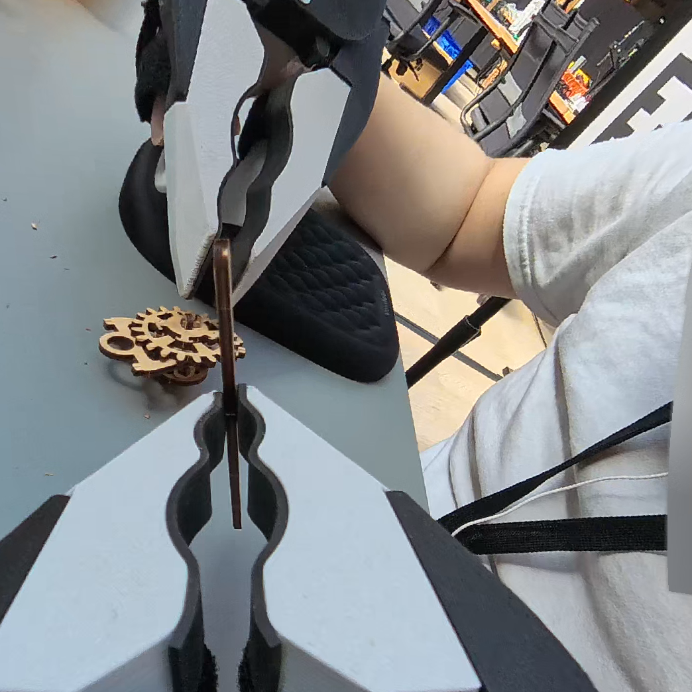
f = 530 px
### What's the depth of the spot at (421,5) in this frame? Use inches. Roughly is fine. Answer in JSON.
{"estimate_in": 145}

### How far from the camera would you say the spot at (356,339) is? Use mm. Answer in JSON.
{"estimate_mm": 307}

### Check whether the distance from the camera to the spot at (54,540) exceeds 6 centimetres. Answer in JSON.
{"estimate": true}

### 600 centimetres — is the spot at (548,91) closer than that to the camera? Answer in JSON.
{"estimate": true}

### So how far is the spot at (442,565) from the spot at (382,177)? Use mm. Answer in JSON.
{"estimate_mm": 356}

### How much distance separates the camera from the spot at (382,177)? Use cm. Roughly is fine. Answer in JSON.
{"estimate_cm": 41}

